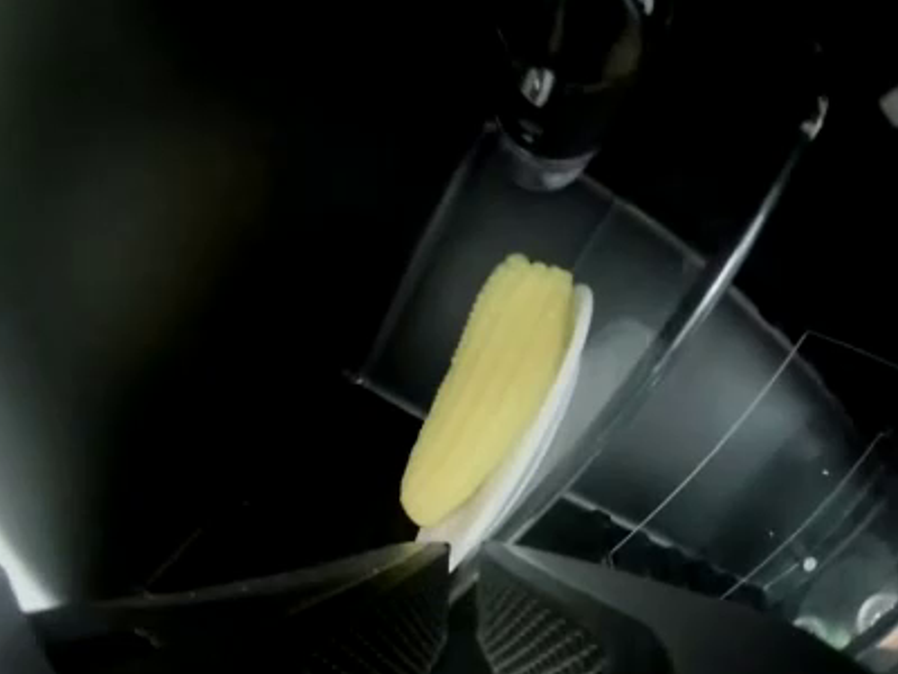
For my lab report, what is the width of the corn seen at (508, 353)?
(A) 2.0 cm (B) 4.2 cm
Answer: B
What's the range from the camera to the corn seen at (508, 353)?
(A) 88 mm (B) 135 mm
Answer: B
